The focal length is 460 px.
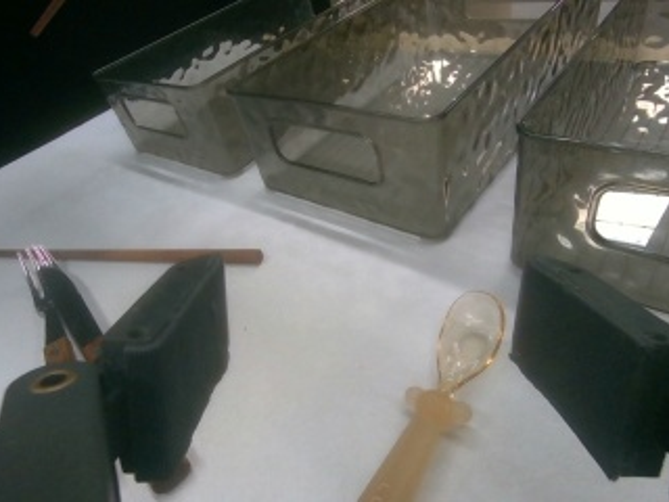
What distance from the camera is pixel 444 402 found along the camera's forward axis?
17.9 cm

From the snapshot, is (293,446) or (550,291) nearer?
(550,291)

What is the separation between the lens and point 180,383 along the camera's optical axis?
0.232ft

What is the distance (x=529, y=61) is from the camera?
273mm

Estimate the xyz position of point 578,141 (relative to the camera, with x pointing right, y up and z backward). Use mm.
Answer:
(91, 41, -169)

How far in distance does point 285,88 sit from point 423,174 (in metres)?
0.15

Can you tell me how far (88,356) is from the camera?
0.23 m

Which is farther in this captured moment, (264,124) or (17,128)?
(17,128)

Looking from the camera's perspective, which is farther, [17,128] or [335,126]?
[17,128]

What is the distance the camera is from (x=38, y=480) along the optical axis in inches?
1.83

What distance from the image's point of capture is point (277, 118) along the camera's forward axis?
10.81 inches

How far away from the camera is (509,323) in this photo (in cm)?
21.0

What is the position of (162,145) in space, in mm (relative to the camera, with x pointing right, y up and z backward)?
(-151, 93, -395)

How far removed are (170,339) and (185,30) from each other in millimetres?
463

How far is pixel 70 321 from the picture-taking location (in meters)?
0.26

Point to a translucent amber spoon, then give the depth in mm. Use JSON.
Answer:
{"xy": [456, 367], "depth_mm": 199}

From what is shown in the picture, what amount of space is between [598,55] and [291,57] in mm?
196
